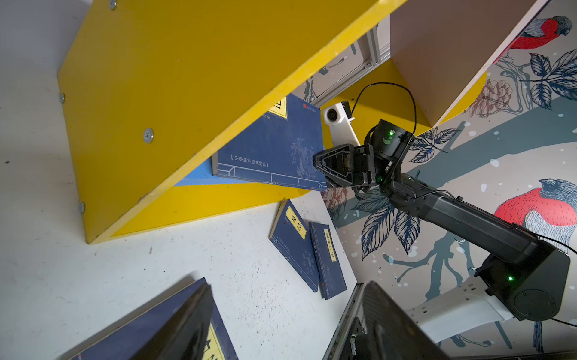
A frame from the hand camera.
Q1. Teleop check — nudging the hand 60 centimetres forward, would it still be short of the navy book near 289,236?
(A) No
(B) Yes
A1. A

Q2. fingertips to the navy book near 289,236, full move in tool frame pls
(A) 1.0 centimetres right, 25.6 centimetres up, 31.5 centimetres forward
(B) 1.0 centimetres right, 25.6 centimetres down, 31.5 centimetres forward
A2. B

